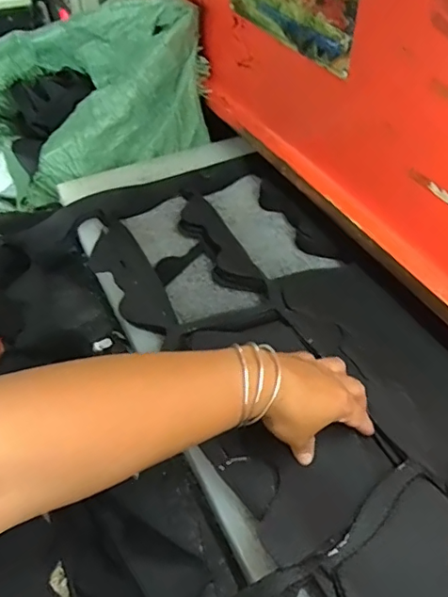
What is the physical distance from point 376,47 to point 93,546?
56.3 centimetres

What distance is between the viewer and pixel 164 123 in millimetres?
869

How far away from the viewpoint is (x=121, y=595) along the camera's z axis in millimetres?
460

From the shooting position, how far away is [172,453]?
372 millimetres

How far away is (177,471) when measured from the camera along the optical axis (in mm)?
542

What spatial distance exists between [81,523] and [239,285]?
1.077 ft

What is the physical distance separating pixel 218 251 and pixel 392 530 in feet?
1.291

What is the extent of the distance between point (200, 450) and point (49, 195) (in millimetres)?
572

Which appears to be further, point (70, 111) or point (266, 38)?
point (70, 111)

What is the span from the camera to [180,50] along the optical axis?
81.3 centimetres

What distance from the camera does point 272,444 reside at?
48.9cm

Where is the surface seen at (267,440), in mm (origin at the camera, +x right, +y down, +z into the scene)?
(41, 131, 490)

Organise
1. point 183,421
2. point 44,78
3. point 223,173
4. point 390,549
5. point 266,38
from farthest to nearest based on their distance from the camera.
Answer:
point 44,78
point 223,173
point 266,38
point 390,549
point 183,421

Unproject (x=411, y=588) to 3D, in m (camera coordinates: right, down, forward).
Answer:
(0.147, 0.226, 0.414)

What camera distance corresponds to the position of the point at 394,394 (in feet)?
1.737

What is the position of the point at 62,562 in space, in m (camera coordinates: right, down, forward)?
(-0.140, 0.229, 0.467)

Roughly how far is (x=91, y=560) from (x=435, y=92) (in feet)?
1.747

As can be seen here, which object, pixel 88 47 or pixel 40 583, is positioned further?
pixel 88 47

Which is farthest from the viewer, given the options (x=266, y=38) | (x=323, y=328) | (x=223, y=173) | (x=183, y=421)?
(x=223, y=173)

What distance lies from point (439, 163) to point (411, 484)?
0.311m

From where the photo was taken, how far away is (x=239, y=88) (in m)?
0.823

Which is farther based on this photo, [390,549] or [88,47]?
[88,47]

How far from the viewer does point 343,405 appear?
0.452 metres
